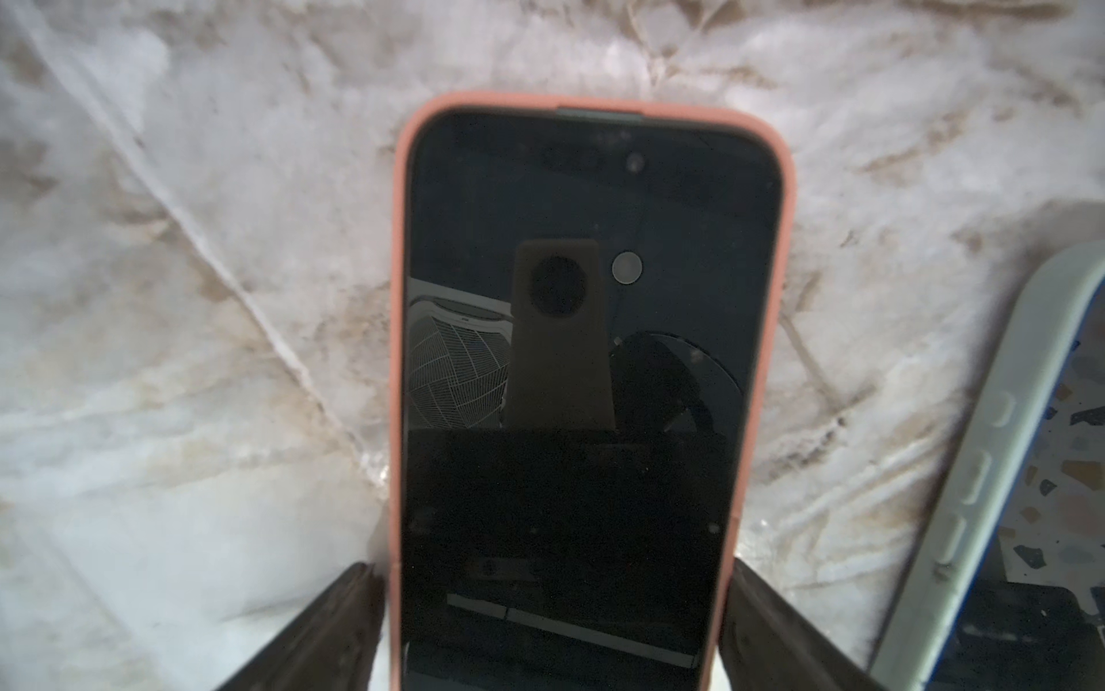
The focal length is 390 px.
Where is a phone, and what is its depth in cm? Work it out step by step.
Pixel: (593, 221)
Edges: (391, 390), (760, 399)
Span in pixels = √((760 - 391)² + (399 - 390)²) = 369 px
Actual span ≈ 7.3 cm
Depth = focal length × actual span / span in pixels = 390 × 7.3 / 369 = 7.7 cm
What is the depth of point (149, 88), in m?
0.078
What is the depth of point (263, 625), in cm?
9.8
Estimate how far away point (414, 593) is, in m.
0.085
